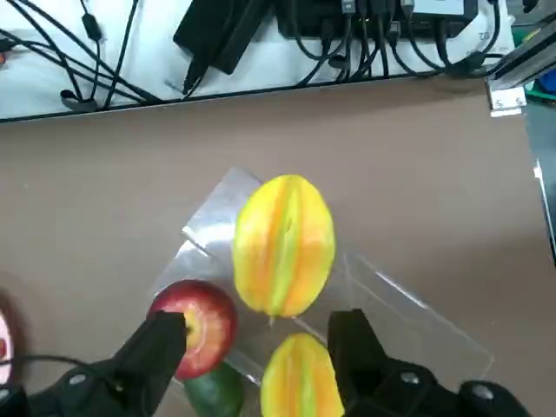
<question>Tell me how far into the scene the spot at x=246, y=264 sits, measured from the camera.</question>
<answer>The camera is 23.4 centimeters from the spot at x=246, y=264.</answer>
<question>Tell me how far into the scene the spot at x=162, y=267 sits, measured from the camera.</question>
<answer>The camera is 42.2 centimeters from the spot at x=162, y=267.</answer>
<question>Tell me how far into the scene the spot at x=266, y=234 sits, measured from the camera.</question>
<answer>The camera is 22.9 centimeters from the spot at x=266, y=234.</answer>
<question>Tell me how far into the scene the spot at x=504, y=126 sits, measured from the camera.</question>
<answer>The camera is 47.8 centimeters from the spot at x=504, y=126.</answer>
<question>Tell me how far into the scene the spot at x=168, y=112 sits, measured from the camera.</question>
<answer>The camera is 43.9 centimeters from the spot at x=168, y=112.</answer>
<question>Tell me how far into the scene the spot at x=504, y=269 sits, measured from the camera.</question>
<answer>The camera is 46.1 centimeters from the spot at x=504, y=269.</answer>
